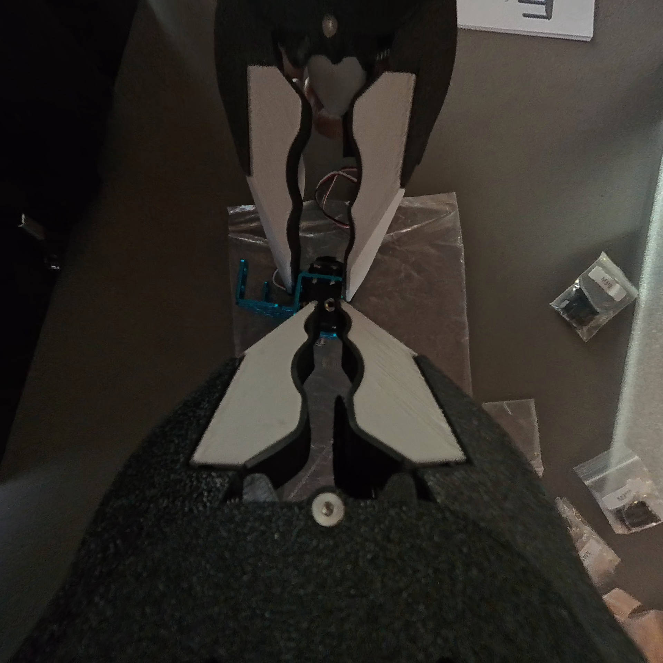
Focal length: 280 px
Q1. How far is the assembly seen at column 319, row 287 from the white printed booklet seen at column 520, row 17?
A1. It's about 28.5 cm.

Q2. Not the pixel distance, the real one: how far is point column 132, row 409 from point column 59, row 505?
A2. approx 8.4 cm

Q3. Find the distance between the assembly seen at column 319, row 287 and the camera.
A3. It's about 15.6 cm away.

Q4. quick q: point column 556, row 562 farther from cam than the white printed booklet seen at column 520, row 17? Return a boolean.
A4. false

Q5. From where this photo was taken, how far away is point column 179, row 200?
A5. About 21.2 cm.

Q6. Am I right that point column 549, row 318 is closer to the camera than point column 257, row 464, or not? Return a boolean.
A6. false

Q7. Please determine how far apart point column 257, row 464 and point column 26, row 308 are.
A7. They're about 23.4 cm apart.

